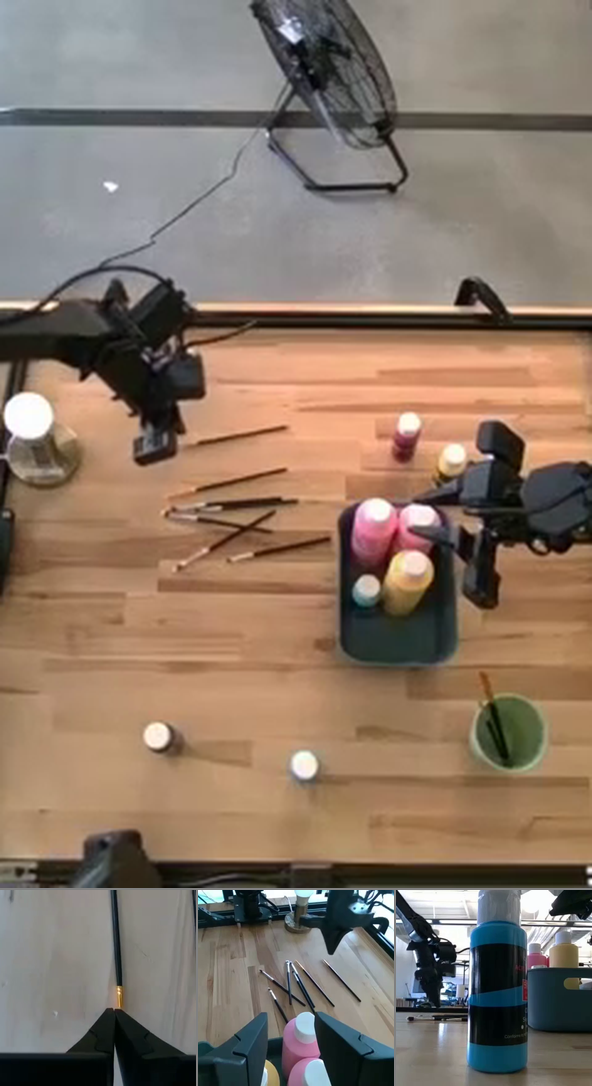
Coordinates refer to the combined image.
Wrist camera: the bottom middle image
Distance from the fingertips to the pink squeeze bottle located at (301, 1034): 72 mm.
